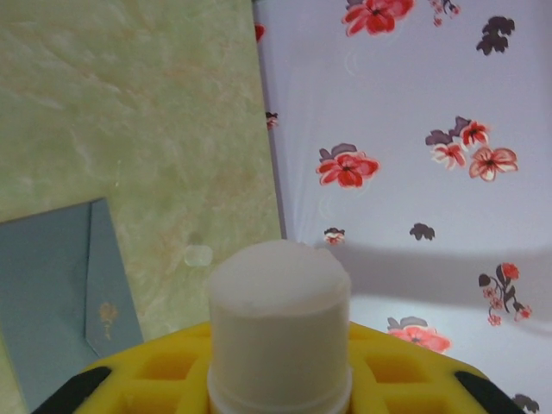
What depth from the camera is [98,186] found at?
1.038 feet

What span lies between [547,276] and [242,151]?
546 mm

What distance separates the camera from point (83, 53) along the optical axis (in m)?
0.311

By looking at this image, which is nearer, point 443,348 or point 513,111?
point 513,111

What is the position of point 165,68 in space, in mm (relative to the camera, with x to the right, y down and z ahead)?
(-134, -167, 408)

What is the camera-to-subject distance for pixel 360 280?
2.244 ft

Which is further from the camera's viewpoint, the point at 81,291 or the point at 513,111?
the point at 513,111

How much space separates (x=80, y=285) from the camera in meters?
0.291

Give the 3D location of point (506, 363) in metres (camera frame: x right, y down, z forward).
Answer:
(0.414, 0.282, 0.603)

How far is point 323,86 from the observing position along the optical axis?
25.50 inches

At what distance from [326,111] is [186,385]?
2.109ft

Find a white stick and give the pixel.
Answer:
(280, 310)

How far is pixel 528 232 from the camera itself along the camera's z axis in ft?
1.825

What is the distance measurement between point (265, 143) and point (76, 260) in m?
0.421

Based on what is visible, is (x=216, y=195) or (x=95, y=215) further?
(x=216, y=195)

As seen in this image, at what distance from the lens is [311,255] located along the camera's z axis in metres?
0.060

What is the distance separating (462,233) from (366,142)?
236 millimetres

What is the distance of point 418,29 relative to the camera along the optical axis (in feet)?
1.864
